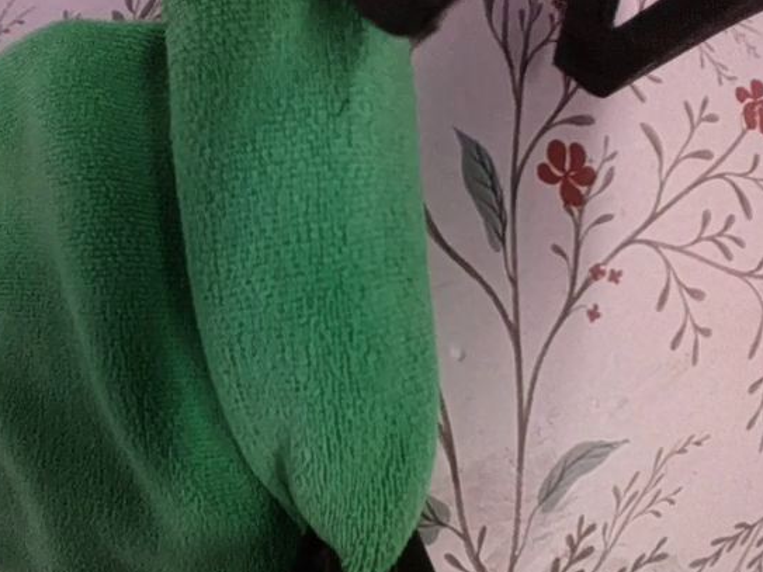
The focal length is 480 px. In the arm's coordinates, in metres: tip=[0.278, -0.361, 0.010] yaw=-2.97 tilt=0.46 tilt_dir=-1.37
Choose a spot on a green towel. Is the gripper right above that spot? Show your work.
Green towel: pixel (174, 353)
Going straight down, the gripper lands at: (361, 525)
Gap right in the image ≈ -0.036 m
Gap up in the image ≈ 0.039 m
Image right, in the arm's axes = (cos(yaw), sin(yaw)) = (cos(-2.97), sin(-2.97)) = (-0.985, -0.171)
Image up, in the arm's axes = (-sin(yaw), cos(yaw)) = (0.171, -0.985)
Move = gap right × image right + gap up × image up = -0.036 × (-0.985, -0.171) + 0.039 × (0.171, -0.985) = (0.042, -0.032) m
Goal = tip + move = (0.278, -0.361) + (0.042, -0.032) = (0.320, -0.393) m
Distance to move = √(0.042² + (-0.032)²) = 0.053 m
Lined up (within 0.02 m)? 0.053 ≥ 0.02, so no
